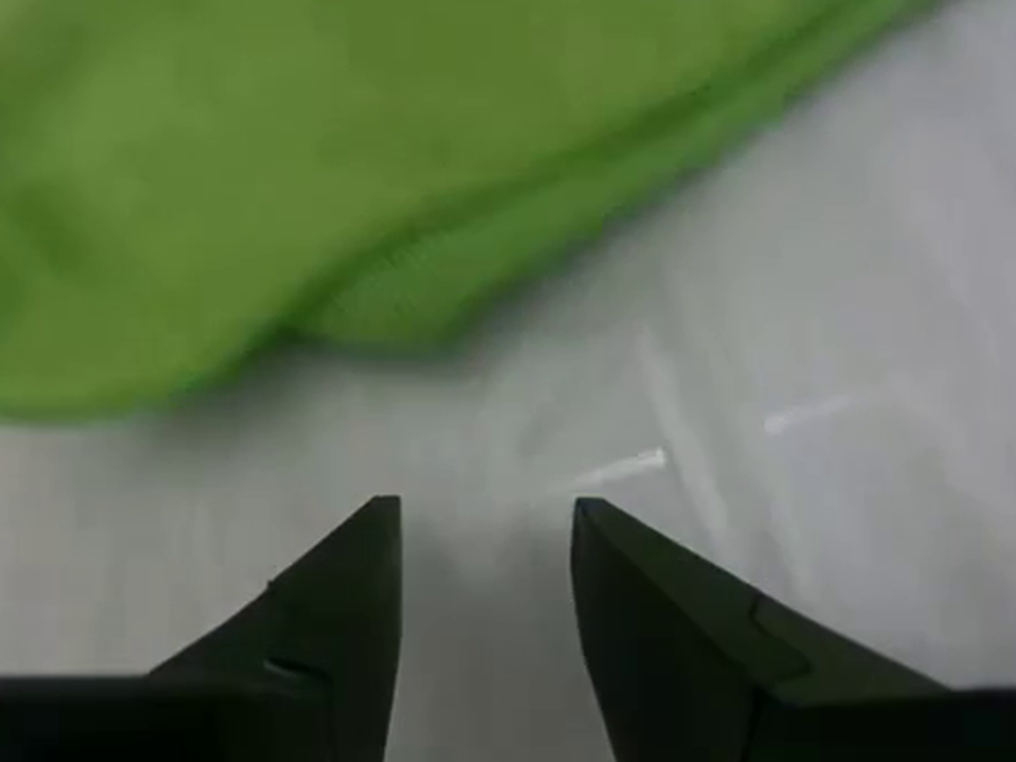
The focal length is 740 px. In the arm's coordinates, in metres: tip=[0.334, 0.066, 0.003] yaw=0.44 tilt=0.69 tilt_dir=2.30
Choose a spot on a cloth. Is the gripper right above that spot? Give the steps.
Cloth: pixel (231, 166)
Where the gripper would land: (508, 531)
Offset right in the image ≈ -0.055 m
Offset up in the image ≈ 0.074 m
Image right, in the arm's axes = (cos(yaw), sin(yaw)) = (cos(0.44), sin(0.44)) = (0.905, 0.426)
Image up, in the arm's axes = (-sin(yaw), cos(yaw)) = (-0.426, 0.905)
Move = offset right · image right + offset up · image up = -0.055 · (0.905, 0.426) + 0.074 · (-0.426, 0.905) = (-0.081, 0.044) m
Goal = tip + move = (0.334, 0.066) + (-0.081, 0.044) = (0.253, 0.110) m
Distance to move = √((-0.081)² + 0.044²) = 0.092 m
Lined up (within 0.02 m)? 0.092 ≥ 0.02, so no
